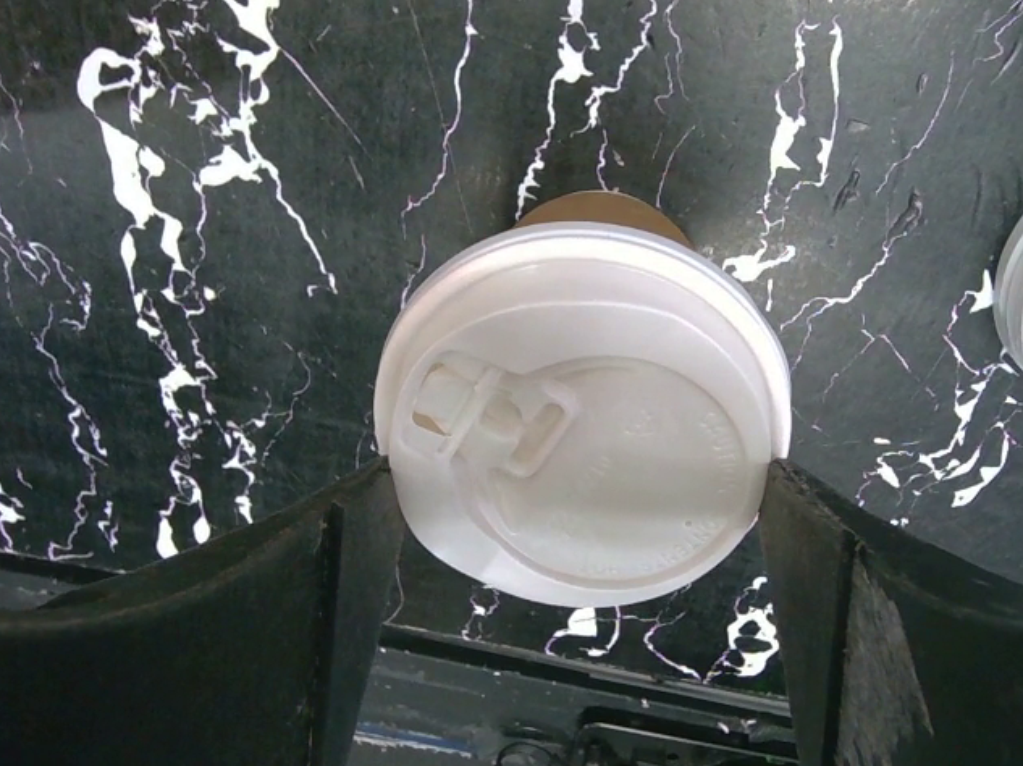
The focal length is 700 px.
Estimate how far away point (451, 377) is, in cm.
13.1
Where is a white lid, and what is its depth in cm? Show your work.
Pixel: (584, 398)
Edge pixels: (375, 414), (789, 414)
Apparent size = 789 - 375 = 414 px
Real size ~ 8.3 cm
Distance from the camera = focal length * real size / apparent size = 700 * 8.3 / 414 = 14.0 cm
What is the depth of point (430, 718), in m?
0.350
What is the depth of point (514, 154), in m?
0.209
